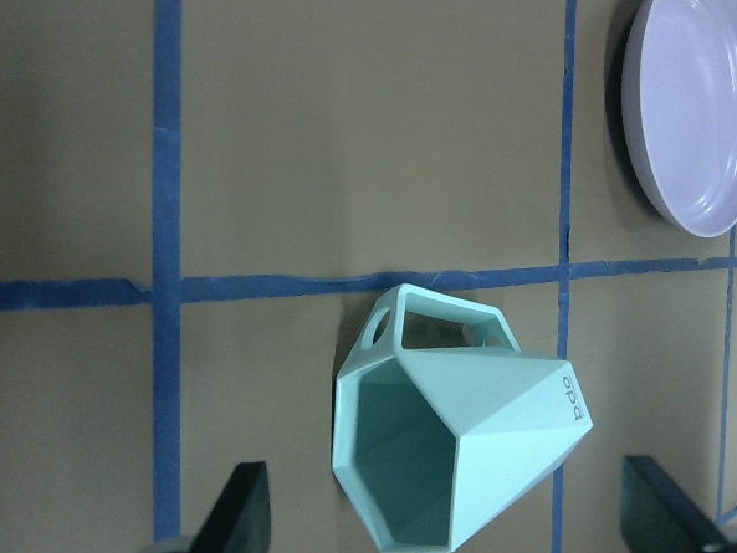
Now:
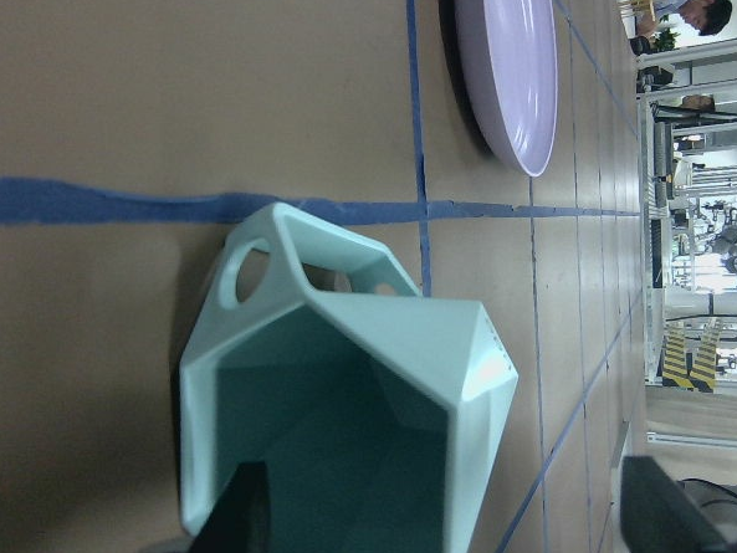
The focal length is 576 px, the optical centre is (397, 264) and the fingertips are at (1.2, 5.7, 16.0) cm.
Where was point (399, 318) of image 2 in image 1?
[460, 373]
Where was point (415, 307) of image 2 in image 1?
[482, 365]
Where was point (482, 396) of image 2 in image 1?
[516, 436]
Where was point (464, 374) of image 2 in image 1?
[486, 417]
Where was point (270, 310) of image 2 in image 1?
[379, 356]
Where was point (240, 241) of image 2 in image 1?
[381, 306]
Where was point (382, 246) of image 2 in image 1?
[493, 310]
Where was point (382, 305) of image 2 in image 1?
[456, 361]
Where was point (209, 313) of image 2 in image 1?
[354, 350]
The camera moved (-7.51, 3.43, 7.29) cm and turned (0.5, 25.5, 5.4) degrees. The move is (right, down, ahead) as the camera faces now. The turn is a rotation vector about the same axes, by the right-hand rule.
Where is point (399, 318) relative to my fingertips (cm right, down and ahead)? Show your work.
Same point in image 1: (460, 373)
Lens distortion: small
Corrected for the turn = (460, 373) rotated by (-0.5, -25.5, -5.4) degrees = (207, 390)
Shift in x = 207 - 399 = -192 px
Pixels from centre = 207 - 397 = -190 px
Depth = (focal length * move right - pixels from centre * move ahead) / shift = (576 * (-7.51) - (-190) * 7.29) / (-192) = (-4325.76 - (-1385.1)) / (-192) = -2940.66 / (-192) = 15.3 cm
Right of the camera = (x - centre x) * depth / focal length = (399 - 397) * 15.3 / 576 = 0.1 cm
Down from the camera = (y - centre y) * depth / focal length = (318 - 264) * 15.3 / 576 = 1.4 cm
Offset = (right, down, depth) - fingertips = (0.1, 1.4, 15.3) - (1.2, 5.7, 16.0) = (-1.1, -4.3, -0.7) cm
Between the fingers? no
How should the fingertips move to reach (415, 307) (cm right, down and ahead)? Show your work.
Same point in image 1: (482, 365)
Lens distortion: small
Corrected for the turn = (482, 365) rotated by (-0.5, -25.5, -5.4) degrees = (230, 377)
Shift in x = 230 - 415 = -185 px
Pixels from centre = 230 - 397 = -167 px
Depth = (focal length * move right - pixels from centre * move ahead) / shift = (576 * (-7.51) - (-167) * 7.29) / (-185) = (-4325.76 - (-1217.43)) / (-185) = -3108.33 / (-185) = 16.8 cm
Right of the camera = (x - centre x) * depth / focal length = (415 - 397) * 16.8 / 576 = 0.5 cm
Down from the camera = (y - centre y) * depth / focal length = (307 - 264) * 16.8 / 576 = 1.3 cm
Offset = (right, down, depth) - fingertips = (0.5, 1.3, 16.8) - (1.2, 5.7, 16.0) = (-0.7, -4.4, 0.8) cm
Between the fingers? no
